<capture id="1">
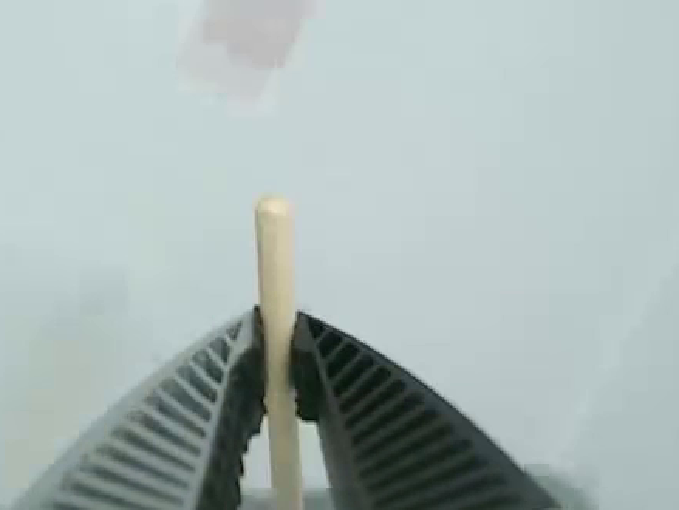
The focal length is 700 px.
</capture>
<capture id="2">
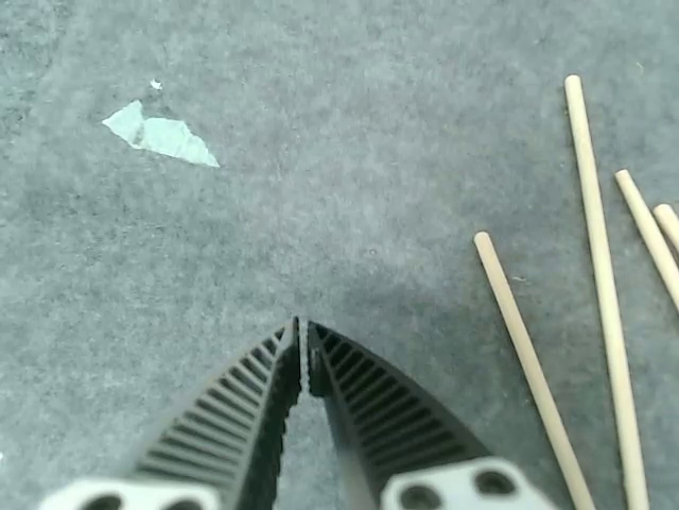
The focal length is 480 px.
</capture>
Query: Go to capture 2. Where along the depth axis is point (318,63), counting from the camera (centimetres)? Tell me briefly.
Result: I'd say 17.1 centimeters.
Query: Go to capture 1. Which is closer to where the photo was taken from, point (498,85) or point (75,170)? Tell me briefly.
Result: Point (75,170) sits closer.
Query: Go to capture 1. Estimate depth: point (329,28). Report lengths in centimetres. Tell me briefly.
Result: Roughly 36.7 centimeters from the viewpoint.
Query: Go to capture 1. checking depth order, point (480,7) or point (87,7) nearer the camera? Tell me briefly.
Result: That would be point (87,7).
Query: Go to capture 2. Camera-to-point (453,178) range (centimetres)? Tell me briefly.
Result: 16.6 centimeters, roughly.
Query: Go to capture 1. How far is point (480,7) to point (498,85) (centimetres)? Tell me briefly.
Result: 6.6 centimeters
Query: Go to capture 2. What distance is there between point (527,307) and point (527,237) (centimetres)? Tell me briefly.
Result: Roughly 2.4 centimeters in a straight line.
